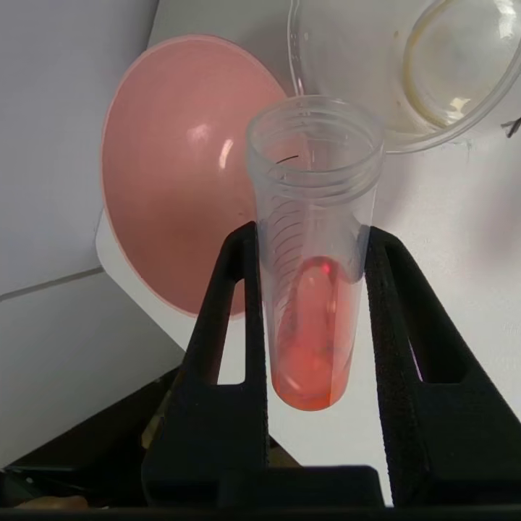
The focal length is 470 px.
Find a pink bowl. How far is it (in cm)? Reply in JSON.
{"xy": [197, 85], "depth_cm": 27.0}
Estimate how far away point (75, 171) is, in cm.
36.1
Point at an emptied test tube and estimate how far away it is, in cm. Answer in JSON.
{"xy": [317, 305], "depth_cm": 12.4}
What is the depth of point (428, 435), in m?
0.069
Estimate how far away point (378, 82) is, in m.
0.257
